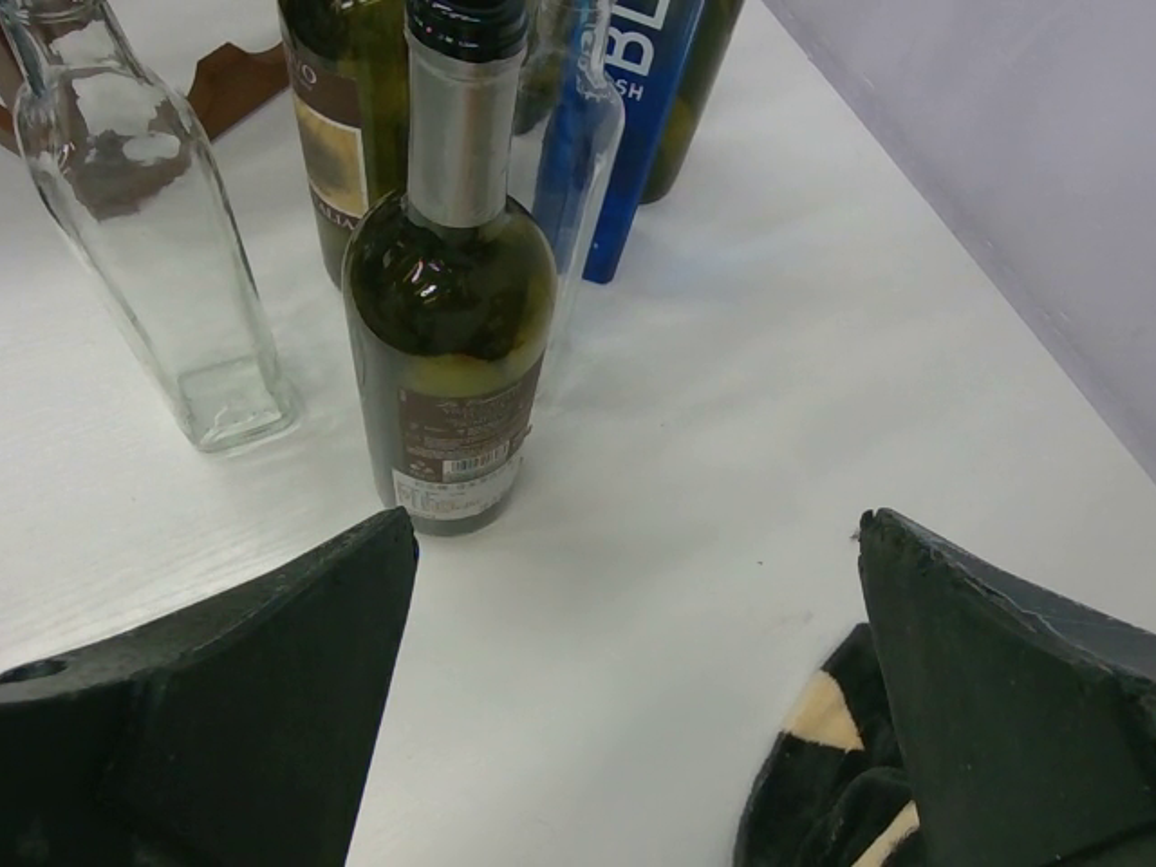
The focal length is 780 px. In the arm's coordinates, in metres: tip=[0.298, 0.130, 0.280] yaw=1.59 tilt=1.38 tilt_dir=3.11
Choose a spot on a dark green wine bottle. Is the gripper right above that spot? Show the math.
Dark green wine bottle: at (707, 62)
Where the gripper would land: (497, 722)
Error right in the image: about 0.082 m
Error up in the image: about 0.360 m
Image right, in the arm's axes = (cos(yaw), sin(yaw)) = (cos(1.59), sin(1.59)) = (-0.019, 1.000)
Image up, in the arm's axes = (-sin(yaw), cos(yaw)) = (-1.000, -0.019)
Move = error right * image right + error up * image up = 0.082 * (-0.019, 1.000) + 0.360 * (-1.000, -0.019) = (-0.362, 0.075) m
Target = tip + move = (0.298, 0.130) + (-0.362, 0.075) = (-0.064, 0.205) m
Length of the move = sqrt((-0.362)^2 + 0.075^2) = 0.370 m
Lined up (within 0.02 m)? 0.370 >= 0.02, so no
